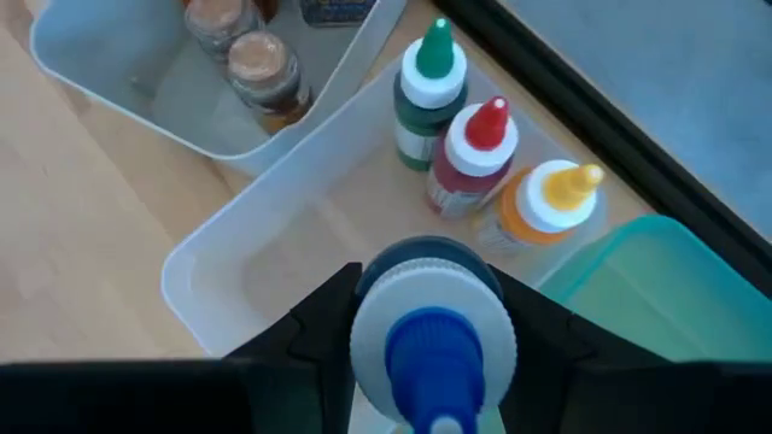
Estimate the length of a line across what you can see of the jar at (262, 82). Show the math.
Physical size ≈ 3.8 cm
Edges: (238, 95), (299, 63)
Apparent size = √((299 − 238)² + (95 − 63)²) = 69 px
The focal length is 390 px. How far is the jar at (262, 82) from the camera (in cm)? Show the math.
Distance = focal length × physical size / apparent size = 390 × 3.8 / 69 = 21.5 cm
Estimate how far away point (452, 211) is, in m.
0.229
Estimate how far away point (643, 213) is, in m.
0.243
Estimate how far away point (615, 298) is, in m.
0.234
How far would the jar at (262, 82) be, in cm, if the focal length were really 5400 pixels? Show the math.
Distance = focal length × physical size / apparent size = 5400 × 3.8 / 69 = 297.4 cm
